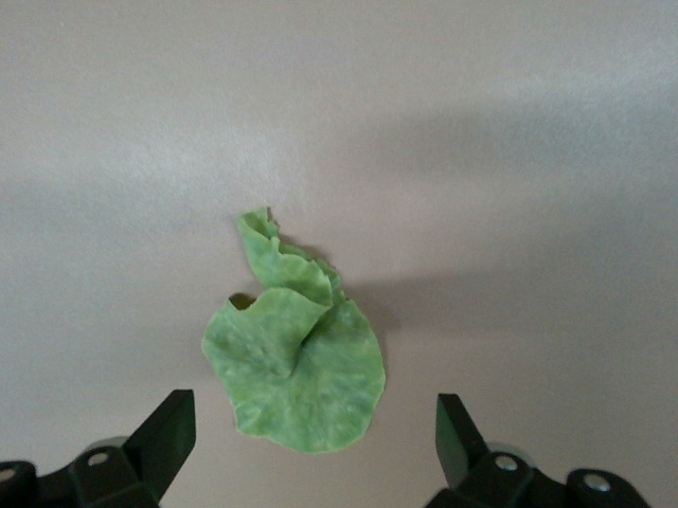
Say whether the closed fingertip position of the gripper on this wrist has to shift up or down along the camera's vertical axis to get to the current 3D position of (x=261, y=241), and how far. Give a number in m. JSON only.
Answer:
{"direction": "up", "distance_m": 0.071}

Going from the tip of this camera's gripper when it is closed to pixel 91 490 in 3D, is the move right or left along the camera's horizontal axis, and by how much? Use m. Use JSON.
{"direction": "left", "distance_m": 0.050}

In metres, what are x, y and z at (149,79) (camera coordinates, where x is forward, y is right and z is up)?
(0.212, -0.100, 0.093)

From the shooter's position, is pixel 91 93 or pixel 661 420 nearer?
pixel 91 93

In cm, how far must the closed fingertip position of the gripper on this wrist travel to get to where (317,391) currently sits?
8.6

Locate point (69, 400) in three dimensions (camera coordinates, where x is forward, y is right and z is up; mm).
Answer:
(261, -175, -91)

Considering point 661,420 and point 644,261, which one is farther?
point 661,420

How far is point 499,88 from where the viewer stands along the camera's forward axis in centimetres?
20.6

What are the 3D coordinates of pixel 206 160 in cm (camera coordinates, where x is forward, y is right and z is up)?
(22.1, -7.4, 5.3)

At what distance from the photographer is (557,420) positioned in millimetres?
250

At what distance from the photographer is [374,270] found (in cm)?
23.2

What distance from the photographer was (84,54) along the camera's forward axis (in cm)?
21.1

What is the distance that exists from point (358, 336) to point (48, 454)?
0.226 metres

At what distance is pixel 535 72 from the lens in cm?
20.4

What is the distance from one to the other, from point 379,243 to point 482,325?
0.077 m

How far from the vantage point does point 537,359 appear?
0.790ft

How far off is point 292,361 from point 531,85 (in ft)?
0.639

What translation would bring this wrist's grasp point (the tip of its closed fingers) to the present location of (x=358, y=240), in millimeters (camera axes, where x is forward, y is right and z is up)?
(64, 19, 72)

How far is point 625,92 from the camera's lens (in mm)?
204

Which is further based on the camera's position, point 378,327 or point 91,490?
point 378,327

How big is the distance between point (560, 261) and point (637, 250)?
0.135ft

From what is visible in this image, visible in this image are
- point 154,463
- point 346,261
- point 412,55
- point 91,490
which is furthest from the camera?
point 346,261

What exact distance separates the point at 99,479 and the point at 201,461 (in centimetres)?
18.7

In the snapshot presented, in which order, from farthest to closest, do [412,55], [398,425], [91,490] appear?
[398,425] → [412,55] → [91,490]

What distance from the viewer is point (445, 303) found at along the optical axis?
23.5cm

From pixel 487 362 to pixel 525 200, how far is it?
9.6 cm

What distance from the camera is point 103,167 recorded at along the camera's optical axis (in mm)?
224
